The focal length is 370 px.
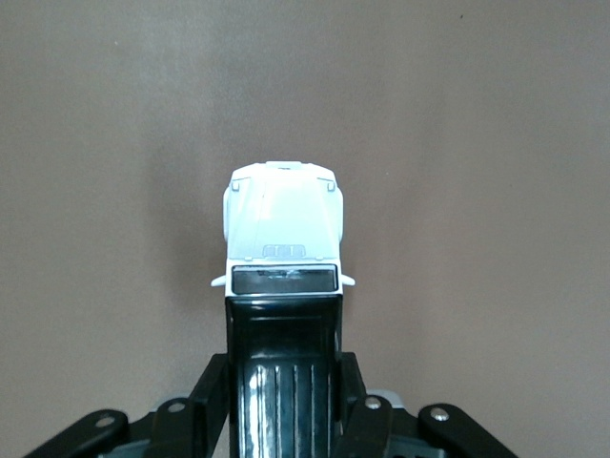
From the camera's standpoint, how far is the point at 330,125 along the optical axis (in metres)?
0.179

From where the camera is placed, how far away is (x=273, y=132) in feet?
0.574

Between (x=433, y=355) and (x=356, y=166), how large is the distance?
0.108 meters

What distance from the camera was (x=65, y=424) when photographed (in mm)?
172

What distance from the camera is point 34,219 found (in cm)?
16.3

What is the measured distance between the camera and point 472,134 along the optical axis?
19.0 centimetres

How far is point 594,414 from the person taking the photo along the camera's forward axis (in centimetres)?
21.5

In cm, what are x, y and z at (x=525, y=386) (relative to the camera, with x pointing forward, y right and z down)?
(20.7, 12.3, 8.7)

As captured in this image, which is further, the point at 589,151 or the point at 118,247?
the point at 589,151

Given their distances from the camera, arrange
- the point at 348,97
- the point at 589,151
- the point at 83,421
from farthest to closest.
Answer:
the point at 589,151 > the point at 348,97 > the point at 83,421

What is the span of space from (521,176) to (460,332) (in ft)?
0.293

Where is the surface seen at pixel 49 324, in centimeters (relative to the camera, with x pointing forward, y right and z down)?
(16.8, -11.9, 4.2)

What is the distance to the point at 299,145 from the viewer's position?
0.582 feet

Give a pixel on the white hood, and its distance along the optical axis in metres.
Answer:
[283,224], 0.149 metres

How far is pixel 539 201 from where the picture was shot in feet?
0.652

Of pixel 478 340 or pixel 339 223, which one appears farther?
pixel 478 340

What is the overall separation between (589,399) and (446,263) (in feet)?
0.405

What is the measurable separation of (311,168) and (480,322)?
0.127 metres
